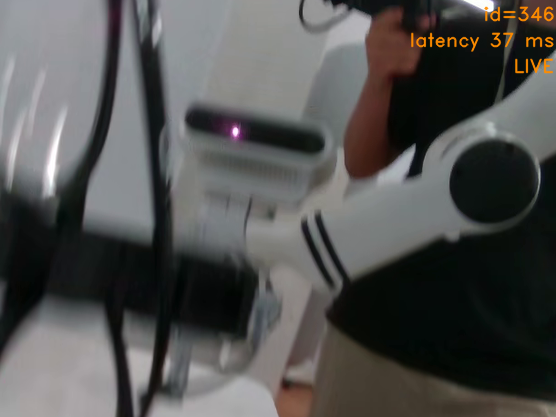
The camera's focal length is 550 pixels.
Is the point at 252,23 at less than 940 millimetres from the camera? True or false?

false

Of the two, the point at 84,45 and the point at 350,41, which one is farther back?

the point at 350,41

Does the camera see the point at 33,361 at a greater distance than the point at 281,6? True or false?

false

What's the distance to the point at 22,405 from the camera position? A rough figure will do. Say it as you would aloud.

four hundred ninety-two millimetres

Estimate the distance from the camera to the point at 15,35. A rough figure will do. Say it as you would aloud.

five hundred eighty-nine millimetres

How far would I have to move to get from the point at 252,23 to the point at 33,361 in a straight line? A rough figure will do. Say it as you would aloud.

one thousand sixty millimetres

